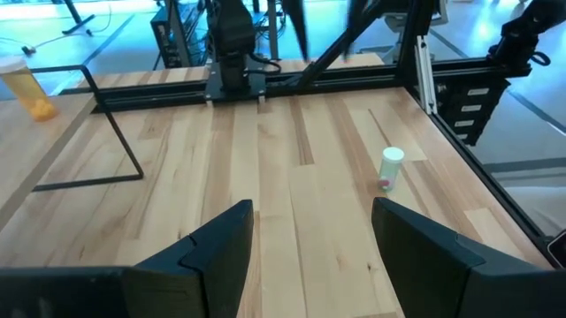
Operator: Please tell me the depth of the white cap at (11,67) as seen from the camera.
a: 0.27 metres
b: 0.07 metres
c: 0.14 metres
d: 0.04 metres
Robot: a
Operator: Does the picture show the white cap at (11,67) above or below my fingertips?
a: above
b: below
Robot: a
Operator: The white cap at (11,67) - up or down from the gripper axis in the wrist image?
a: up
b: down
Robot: a
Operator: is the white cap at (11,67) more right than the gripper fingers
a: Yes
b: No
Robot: b
